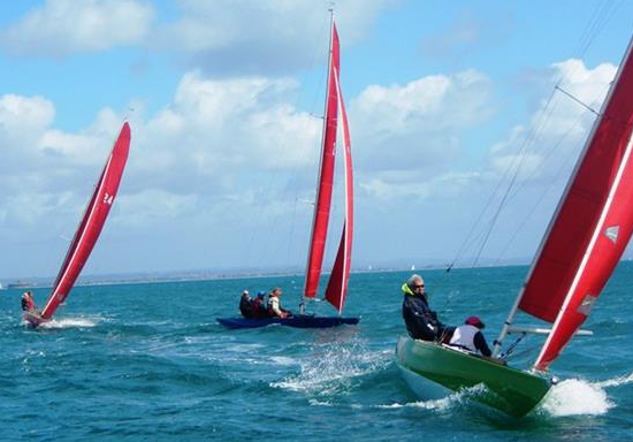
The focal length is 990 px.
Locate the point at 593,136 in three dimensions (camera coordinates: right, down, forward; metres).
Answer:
(4.25, -1.30, 15.16)

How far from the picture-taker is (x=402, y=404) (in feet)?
60.4

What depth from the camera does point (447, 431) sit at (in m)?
15.7

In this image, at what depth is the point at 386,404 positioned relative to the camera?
18650mm

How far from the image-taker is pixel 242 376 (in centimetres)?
2349

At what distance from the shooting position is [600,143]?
15.1 metres

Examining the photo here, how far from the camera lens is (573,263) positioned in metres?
15.4

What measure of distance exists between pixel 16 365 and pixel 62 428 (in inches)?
406

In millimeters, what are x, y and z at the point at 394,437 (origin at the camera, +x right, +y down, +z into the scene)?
(1206, 3361, 15514)

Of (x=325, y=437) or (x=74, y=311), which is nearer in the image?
(x=325, y=437)

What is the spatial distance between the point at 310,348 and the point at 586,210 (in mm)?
14913

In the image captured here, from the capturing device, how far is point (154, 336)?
120 feet

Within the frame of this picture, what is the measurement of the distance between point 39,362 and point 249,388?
885cm

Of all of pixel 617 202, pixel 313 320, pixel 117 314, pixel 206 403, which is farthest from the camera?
pixel 117 314

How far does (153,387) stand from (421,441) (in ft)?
29.0

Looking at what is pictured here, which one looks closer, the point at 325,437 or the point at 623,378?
the point at 325,437

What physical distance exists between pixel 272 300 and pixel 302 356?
27.8 feet

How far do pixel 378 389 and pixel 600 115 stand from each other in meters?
8.04

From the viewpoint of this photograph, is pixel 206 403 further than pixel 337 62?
No

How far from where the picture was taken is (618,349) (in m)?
27.2

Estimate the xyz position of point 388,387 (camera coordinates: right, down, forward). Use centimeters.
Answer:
(149, 345, 2073)

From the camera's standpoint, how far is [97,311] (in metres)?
61.4

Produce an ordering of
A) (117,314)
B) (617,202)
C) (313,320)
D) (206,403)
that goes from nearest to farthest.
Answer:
(617,202) < (206,403) < (313,320) < (117,314)
